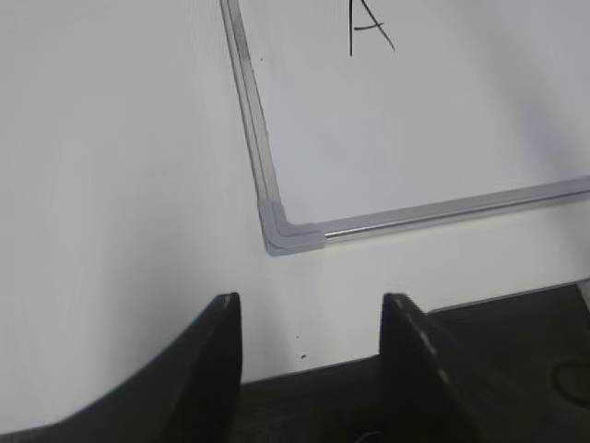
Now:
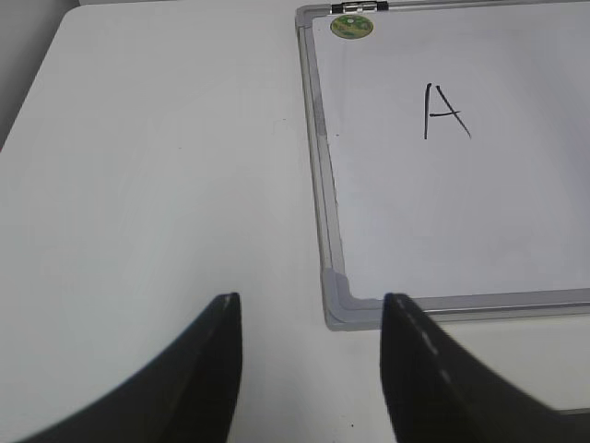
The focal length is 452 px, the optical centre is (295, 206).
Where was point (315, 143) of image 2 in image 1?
[240, 69]
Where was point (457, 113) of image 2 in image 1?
[381, 25]
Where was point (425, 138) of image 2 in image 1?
[350, 56]
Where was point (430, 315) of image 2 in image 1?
[361, 232]
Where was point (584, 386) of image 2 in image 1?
[496, 278]
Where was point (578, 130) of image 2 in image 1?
[495, 35]
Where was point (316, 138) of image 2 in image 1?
[240, 64]
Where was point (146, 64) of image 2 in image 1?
out of view
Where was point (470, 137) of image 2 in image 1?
[394, 50]
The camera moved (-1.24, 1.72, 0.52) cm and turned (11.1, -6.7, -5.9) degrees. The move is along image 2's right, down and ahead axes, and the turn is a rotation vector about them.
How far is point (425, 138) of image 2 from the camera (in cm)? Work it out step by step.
Same point in image 1: (350, 56)
Lens distortion: small
Corrected for the turn = (350, 56) rotated by (-11.1, 6.7, 5.9) degrees = (412, 155)
Disparity in y = 155 - 138 = 17 px
Pixels from centre = 155 - 206 = -51 px
Depth = (focal length * move down - pixels from centre * move ahead) / disparity = (452 * 1.72 - (-51) * 0.52) / 17 = (777.44 - (-26.52)) / 17 = 803.96 / 17 = 47.3 cm
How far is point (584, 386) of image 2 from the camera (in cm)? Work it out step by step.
Same point in image 1: (496, 278)
Lens distortion: small
Corrected for the turn = (496, 278) rotated by (-11.1, 6.7, 5.9) degrees = (563, 406)
Disparity in x = 563 - 584 = -21 px
Pixels from centre = 563 - 295 = 268 px
Depth = (focal length * move right - pixels from centre * move ahead) / disparity = (452 * (-1.24) - 268 * 0.52) / (-21) = (-560.48 - 139.36) / (-21) = -699.84 / (-21) = 33.3 cm
